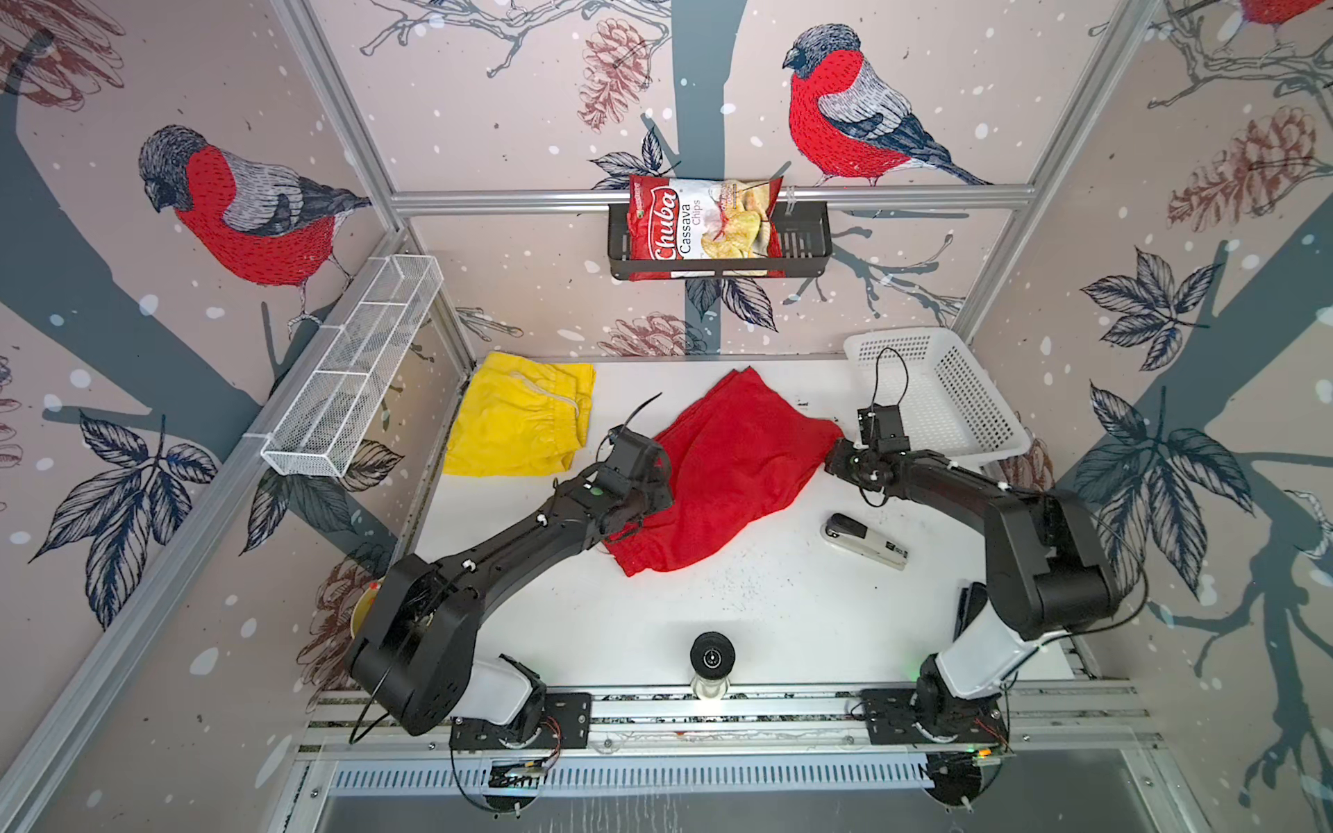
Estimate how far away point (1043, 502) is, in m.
0.524
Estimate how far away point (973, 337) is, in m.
1.206
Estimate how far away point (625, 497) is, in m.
0.668
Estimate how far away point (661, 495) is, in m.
0.786
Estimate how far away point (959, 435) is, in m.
1.089
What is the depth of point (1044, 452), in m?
0.955
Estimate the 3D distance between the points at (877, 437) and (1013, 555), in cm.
31.8
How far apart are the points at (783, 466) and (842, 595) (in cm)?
24.6
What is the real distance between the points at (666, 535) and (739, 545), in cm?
13.8
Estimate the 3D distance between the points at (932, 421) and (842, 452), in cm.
35.7
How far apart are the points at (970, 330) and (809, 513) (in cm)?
62.8
